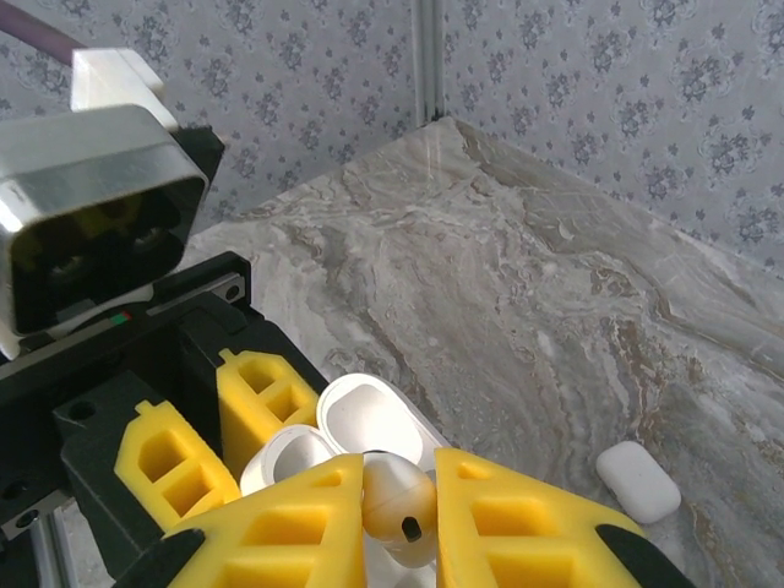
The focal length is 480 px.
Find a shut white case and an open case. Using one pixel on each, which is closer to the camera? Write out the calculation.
Shut white case: pixel (637, 482), depth ≈ 36.7 cm
Open case: pixel (369, 423), depth ≈ 12.1 cm
Compare the depths: 12.1 < 36.7
Answer: open case
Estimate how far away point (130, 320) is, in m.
0.138
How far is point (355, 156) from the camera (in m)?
0.841
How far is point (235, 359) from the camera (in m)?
0.140
